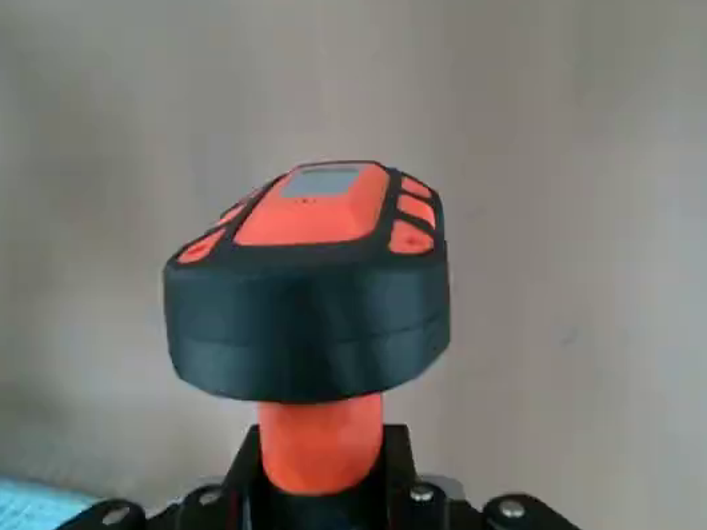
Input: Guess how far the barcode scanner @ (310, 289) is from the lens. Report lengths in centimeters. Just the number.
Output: 10.5
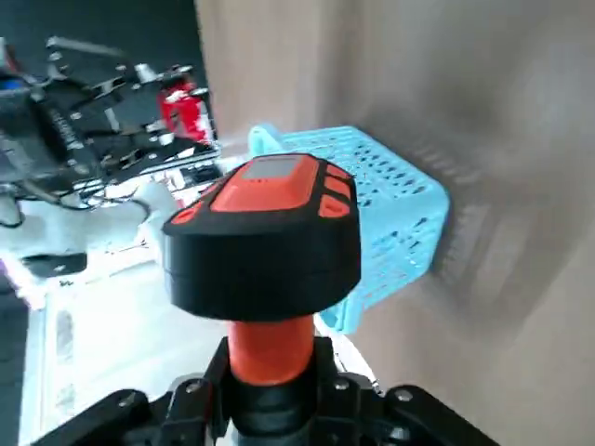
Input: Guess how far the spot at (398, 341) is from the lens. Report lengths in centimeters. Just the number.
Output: 54.9
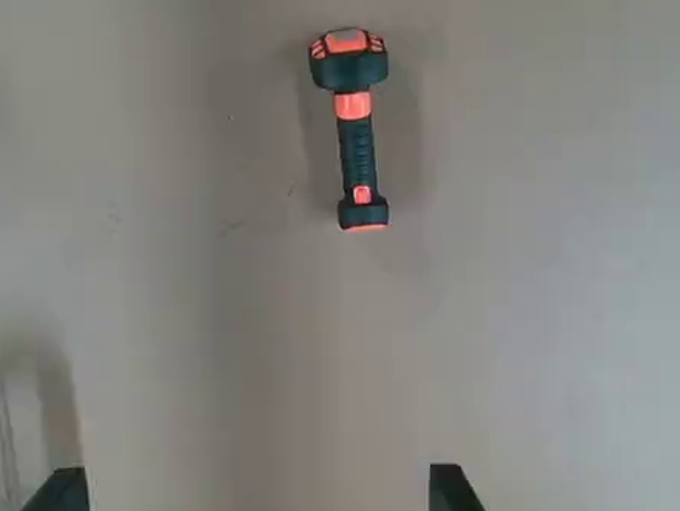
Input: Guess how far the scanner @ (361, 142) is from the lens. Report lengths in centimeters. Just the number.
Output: 54.5
